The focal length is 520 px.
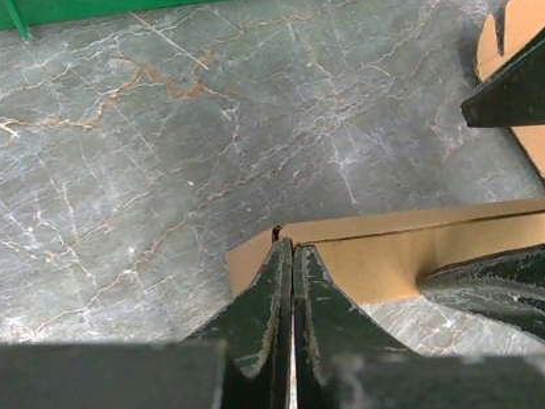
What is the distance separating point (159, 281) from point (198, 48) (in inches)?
4.42

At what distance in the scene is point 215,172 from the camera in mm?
242

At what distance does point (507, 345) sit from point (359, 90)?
153mm

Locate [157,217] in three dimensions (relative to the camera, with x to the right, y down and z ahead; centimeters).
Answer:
(-5.1, 0.5, 23.2)

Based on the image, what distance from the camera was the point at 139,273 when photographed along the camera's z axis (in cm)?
22.6

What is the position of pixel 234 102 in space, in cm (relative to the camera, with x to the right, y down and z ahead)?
(-1.8, -4.9, 25.0)

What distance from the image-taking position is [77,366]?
3.4cm

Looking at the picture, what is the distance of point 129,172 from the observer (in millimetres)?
233

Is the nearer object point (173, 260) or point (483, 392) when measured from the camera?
point (483, 392)

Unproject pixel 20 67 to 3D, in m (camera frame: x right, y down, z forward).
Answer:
(-0.110, -0.060, 0.230)

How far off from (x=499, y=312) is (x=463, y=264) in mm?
17

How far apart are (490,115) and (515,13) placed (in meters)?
0.146

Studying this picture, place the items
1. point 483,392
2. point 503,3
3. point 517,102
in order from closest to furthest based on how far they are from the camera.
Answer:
1. point 483,392
2. point 517,102
3. point 503,3

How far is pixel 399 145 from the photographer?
0.267 meters

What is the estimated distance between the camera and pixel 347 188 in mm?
256

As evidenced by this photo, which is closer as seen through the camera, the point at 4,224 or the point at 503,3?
the point at 4,224

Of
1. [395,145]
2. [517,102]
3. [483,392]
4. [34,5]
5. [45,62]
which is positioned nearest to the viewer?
[483,392]

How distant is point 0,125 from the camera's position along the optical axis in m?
0.224

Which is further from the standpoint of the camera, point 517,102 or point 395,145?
point 395,145

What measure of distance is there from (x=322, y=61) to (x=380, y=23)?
0.144 feet

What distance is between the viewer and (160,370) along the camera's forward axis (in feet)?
0.111

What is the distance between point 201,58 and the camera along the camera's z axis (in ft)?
0.821

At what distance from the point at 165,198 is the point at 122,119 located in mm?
41
